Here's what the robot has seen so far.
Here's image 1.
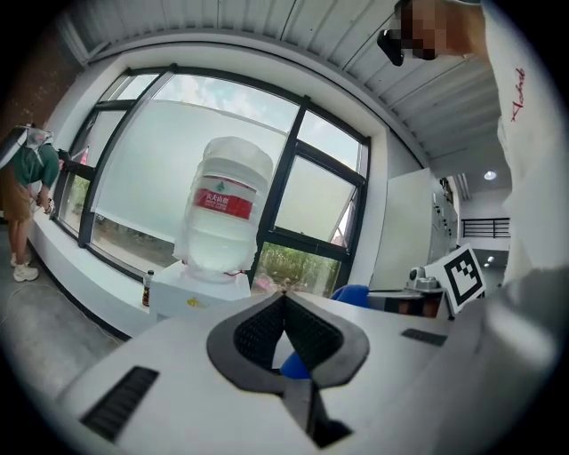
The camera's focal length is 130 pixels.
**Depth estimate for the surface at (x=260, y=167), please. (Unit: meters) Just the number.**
0.41

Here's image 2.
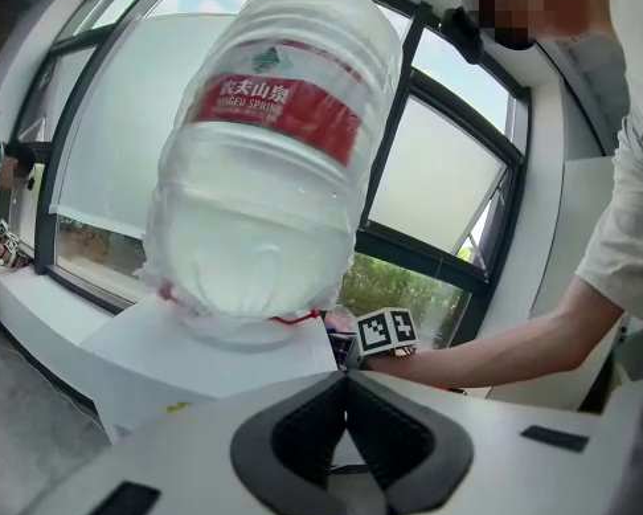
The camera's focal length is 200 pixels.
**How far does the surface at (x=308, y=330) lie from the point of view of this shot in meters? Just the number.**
0.32

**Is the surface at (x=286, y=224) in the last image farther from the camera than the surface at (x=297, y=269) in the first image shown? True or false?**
false

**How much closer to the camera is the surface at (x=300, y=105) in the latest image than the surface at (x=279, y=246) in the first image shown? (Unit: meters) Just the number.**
1.04

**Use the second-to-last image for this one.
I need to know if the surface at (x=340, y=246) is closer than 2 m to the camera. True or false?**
true

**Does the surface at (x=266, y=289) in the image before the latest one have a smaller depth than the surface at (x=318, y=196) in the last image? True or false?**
false

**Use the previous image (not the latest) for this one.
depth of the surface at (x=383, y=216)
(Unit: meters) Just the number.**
1.04

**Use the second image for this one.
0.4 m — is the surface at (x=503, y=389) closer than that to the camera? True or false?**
false

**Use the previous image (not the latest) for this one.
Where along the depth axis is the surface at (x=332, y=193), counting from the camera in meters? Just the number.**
1.32

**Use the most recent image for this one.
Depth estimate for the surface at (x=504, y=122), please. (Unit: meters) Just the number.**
0.88

